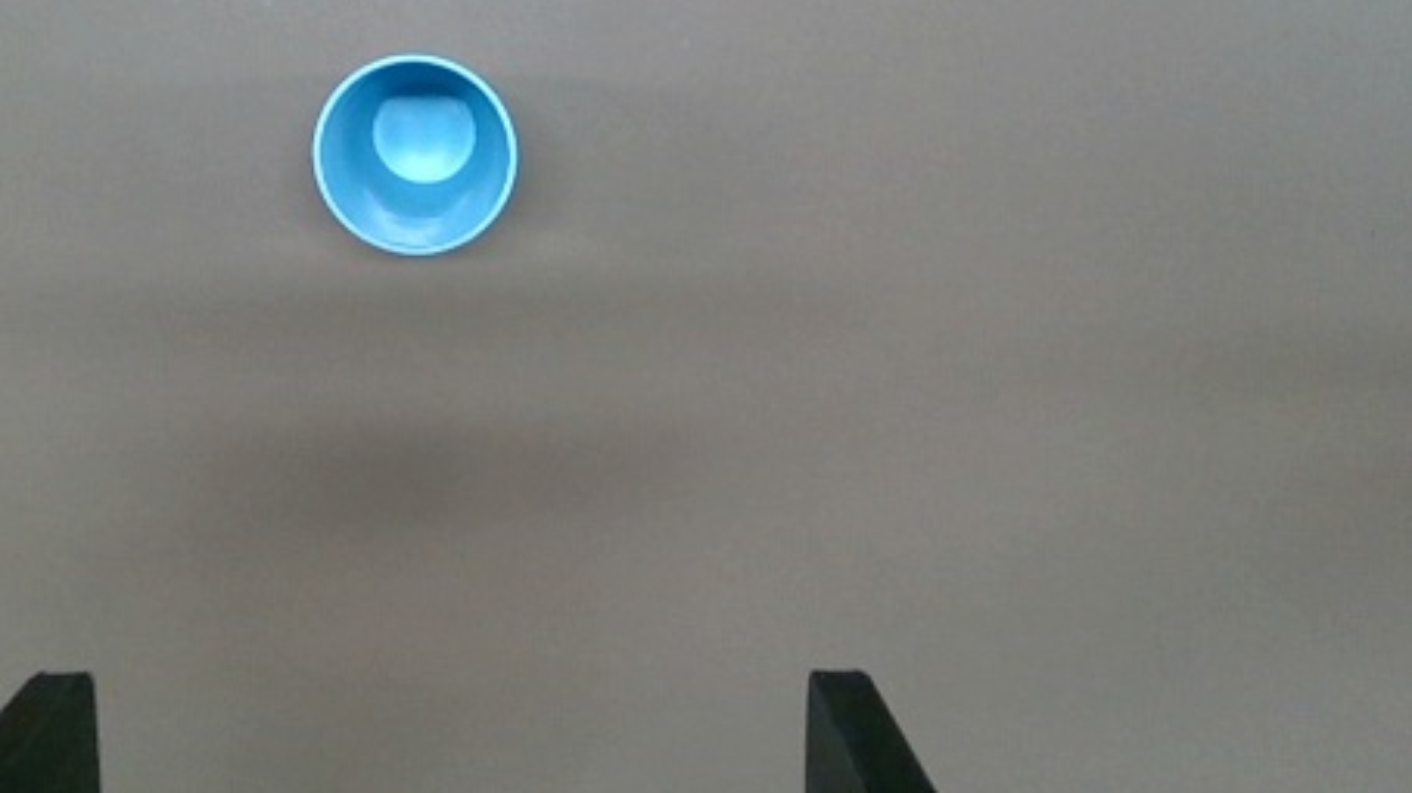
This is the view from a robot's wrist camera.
the blue cup measured width	0.085 metres
depth to the blue cup	0.561 metres
